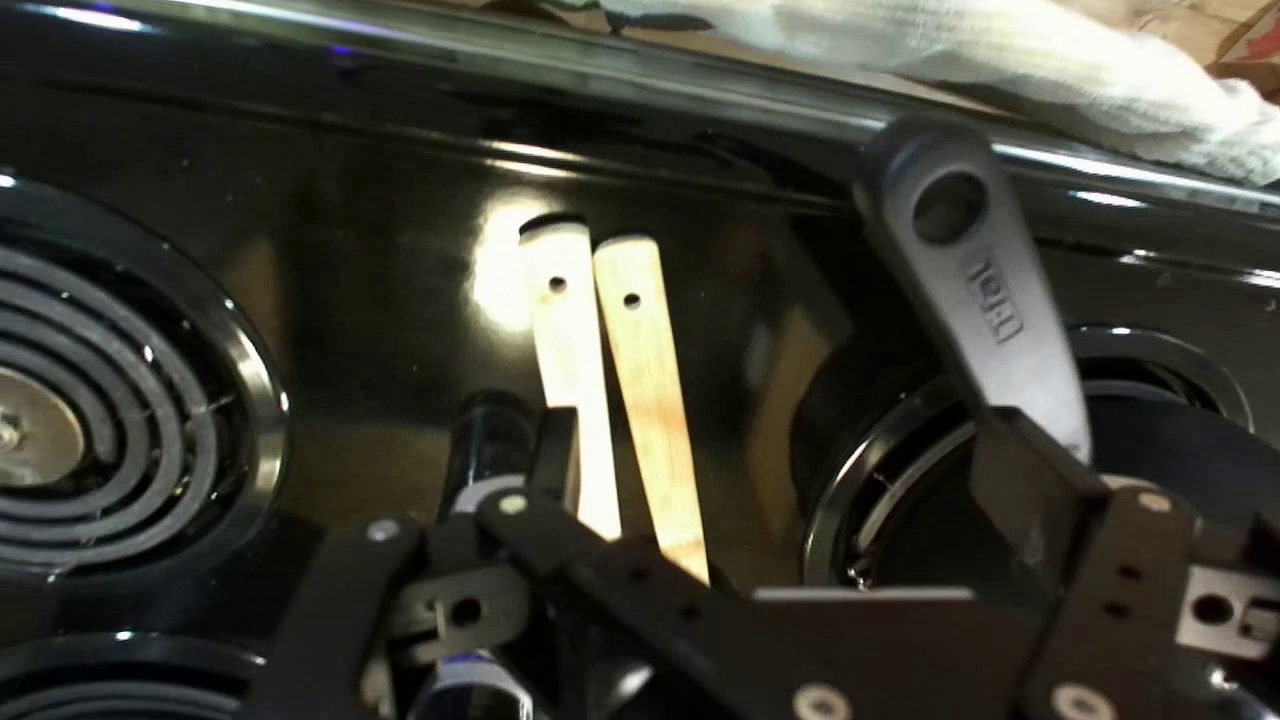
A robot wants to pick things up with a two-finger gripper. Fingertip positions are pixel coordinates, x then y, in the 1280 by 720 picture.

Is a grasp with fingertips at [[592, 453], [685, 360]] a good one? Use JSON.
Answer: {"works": false, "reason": "slips"}

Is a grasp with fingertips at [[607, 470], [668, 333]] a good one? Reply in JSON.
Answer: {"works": false, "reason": "too_narrow"}

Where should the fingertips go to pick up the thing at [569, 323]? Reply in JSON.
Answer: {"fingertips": [[567, 421], [706, 394]]}

